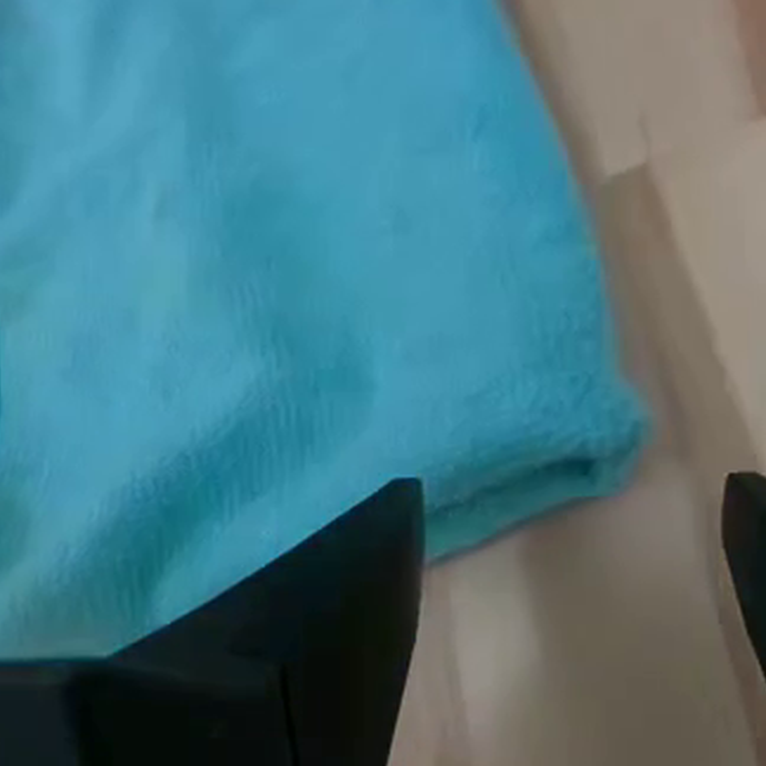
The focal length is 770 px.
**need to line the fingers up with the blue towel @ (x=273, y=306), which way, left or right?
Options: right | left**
left

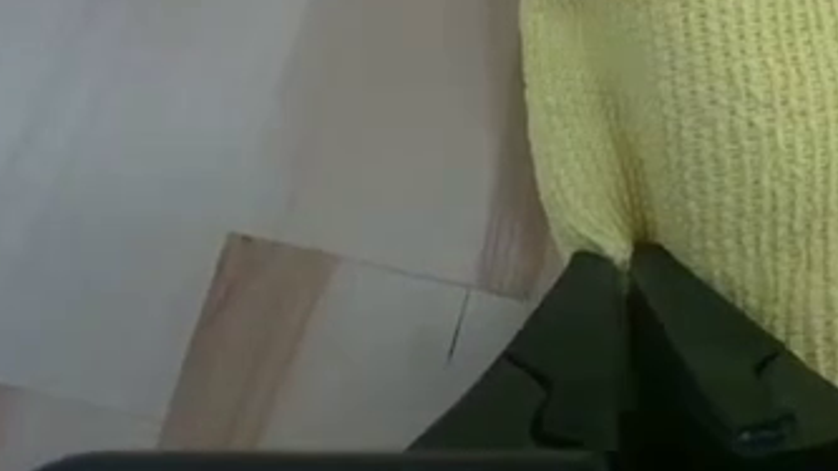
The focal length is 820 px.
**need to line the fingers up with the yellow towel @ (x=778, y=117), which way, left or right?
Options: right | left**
right

